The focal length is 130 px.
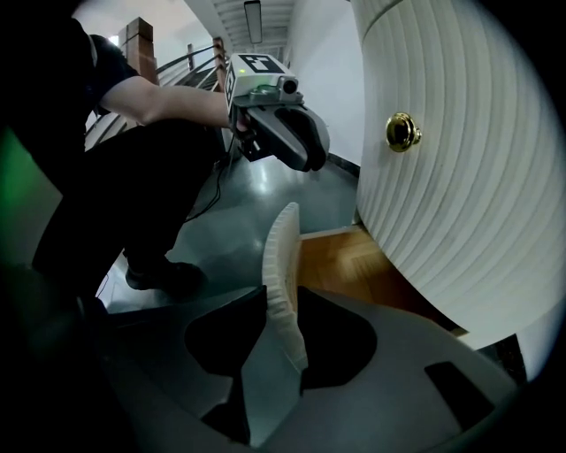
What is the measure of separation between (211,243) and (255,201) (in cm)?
38.1

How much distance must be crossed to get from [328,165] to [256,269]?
4.063ft

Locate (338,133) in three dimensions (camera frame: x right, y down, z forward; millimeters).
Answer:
(526, -835, 1055)

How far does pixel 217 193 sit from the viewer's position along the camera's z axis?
99.4 cm

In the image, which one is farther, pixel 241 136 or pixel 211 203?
pixel 211 203

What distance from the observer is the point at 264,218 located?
0.679m

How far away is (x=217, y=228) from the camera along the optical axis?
0.657 meters

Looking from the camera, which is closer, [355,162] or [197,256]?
[197,256]

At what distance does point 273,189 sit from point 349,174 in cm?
65.6

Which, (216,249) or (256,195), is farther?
(256,195)

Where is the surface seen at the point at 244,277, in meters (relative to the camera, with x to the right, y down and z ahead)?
(-0.130, 0.190, 0.434)

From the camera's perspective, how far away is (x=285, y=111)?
154 mm

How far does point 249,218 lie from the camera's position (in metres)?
0.696

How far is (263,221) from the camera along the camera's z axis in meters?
0.663

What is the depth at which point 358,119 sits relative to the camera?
725 millimetres

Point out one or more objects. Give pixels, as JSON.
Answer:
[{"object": "cabinet", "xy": [442, 178]}]

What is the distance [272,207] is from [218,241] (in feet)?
1.126

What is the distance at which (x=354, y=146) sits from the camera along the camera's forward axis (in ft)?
2.905
